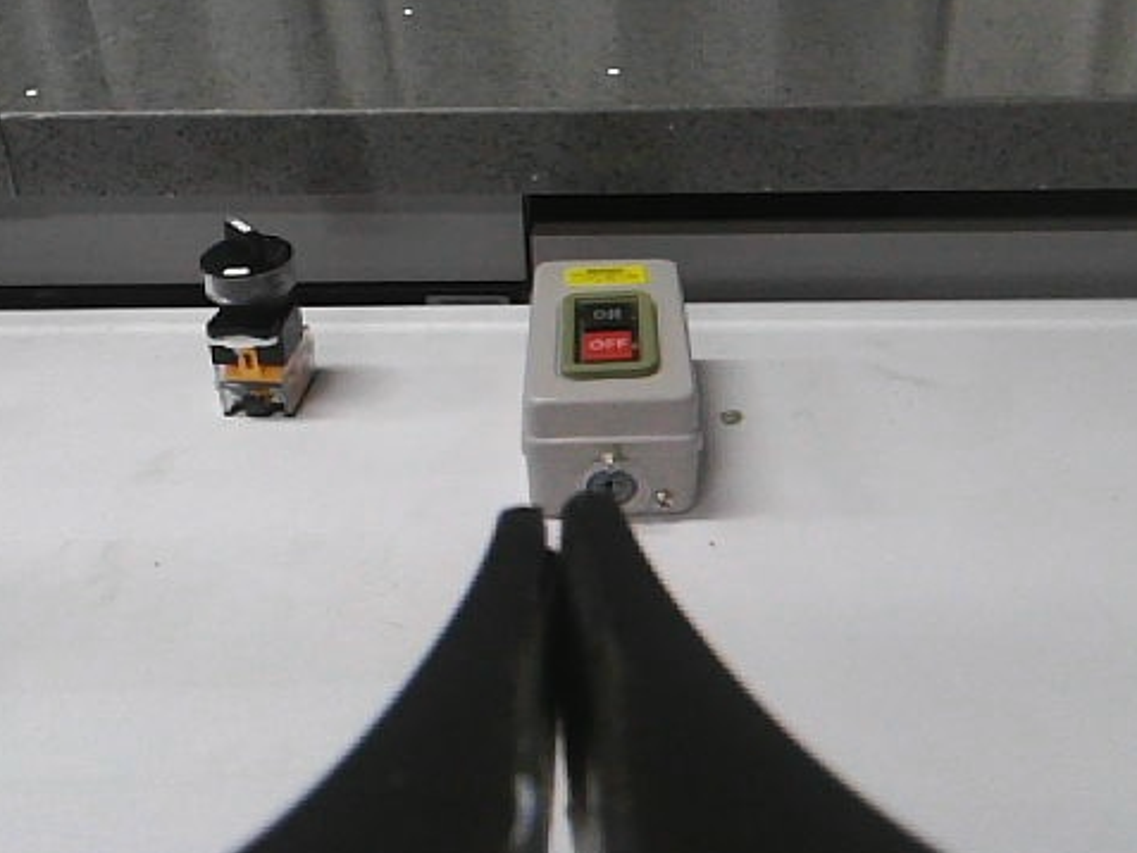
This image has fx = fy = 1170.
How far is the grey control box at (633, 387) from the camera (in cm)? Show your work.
True size ~ 5.6 cm
Opposite edges: (525, 387), (697, 387)
Apparent size = 697 - 525 = 172 px
Distance = focal length * true size / apparent size = 1170 * 5.6 / 172 = 38.1 cm
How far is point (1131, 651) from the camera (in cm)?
33.8
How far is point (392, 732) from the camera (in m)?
0.07
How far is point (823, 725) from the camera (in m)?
0.32
